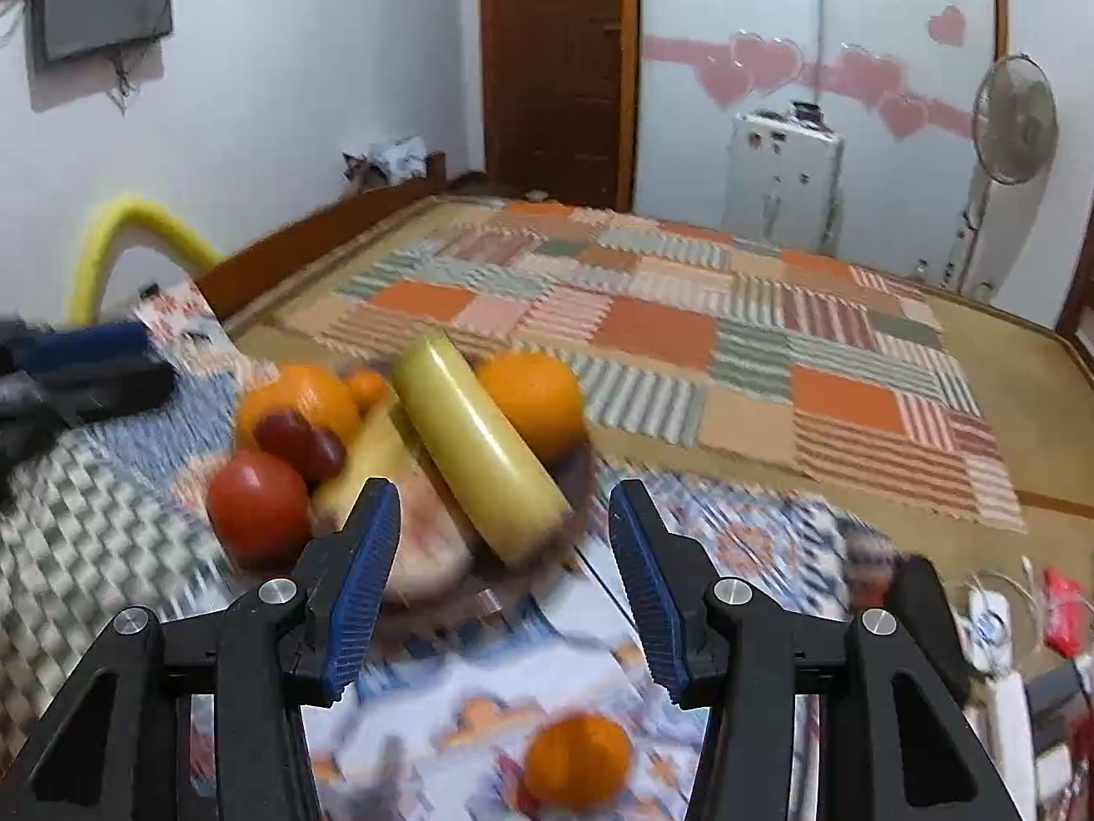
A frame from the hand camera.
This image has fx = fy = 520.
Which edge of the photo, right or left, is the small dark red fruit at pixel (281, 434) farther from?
Right.
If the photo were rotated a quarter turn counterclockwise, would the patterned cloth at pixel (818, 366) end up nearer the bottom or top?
Top.
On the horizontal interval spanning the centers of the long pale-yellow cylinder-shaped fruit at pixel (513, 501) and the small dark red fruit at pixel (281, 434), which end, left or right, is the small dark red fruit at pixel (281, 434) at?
Left.
